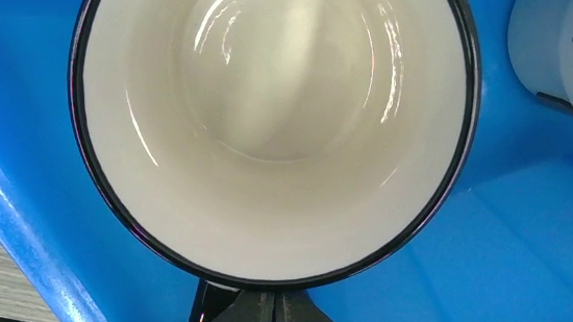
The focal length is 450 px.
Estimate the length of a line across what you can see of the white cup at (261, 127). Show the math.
True size ≈ 8.2 cm
Opposite edges: (77, 127), (463, 127)
Size in pixels = 463 - 77 = 386 px
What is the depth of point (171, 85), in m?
0.12
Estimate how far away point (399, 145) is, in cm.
10.6
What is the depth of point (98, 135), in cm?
9.8
